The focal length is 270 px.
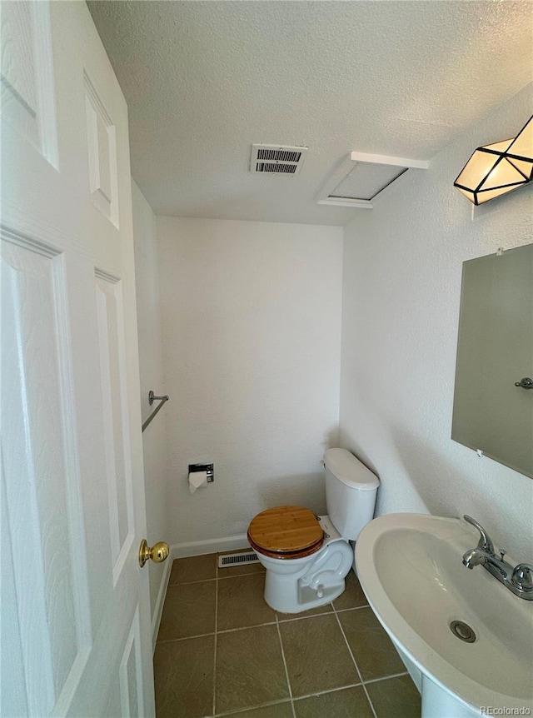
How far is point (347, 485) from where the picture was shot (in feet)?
4.92

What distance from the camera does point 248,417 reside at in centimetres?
192

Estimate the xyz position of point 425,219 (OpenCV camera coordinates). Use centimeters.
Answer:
(67, -58, 115)

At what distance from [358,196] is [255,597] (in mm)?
2355

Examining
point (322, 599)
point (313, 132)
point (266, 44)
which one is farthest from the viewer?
point (322, 599)

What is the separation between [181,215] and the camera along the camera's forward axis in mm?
1688

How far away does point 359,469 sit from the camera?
5.23 feet

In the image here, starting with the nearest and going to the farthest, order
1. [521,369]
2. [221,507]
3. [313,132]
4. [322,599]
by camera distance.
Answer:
[521,369]
[313,132]
[322,599]
[221,507]

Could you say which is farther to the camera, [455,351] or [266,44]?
[455,351]

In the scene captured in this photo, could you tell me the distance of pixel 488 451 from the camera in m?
0.91

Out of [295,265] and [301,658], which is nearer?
[301,658]

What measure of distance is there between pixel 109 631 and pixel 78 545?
28cm

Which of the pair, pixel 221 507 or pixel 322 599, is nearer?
pixel 322 599

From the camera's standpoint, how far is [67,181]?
1.36 feet

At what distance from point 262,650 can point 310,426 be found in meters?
1.20

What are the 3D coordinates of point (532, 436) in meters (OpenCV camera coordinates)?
(0.76, 0.22, 0.78)

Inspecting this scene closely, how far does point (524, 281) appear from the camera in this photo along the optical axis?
0.80 meters

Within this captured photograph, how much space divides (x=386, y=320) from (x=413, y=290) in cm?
23

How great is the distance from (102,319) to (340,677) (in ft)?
5.90

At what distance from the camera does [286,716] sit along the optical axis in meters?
1.12

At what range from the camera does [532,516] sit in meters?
0.79

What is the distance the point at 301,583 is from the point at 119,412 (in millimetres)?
1587

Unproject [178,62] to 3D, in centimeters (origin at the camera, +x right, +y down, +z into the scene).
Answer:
(-23, -79, 73)
